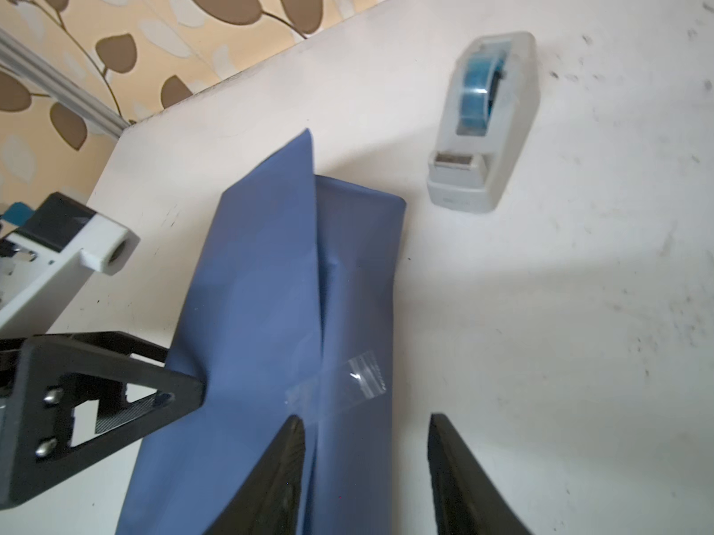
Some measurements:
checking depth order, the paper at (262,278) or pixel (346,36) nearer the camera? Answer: paper at (262,278)
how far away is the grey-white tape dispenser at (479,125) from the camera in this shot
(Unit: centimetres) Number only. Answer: 20.8
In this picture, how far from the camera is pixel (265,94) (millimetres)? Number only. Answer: 454
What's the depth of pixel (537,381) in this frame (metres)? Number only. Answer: 0.174
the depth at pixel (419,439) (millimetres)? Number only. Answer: 189
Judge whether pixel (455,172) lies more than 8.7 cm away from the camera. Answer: yes
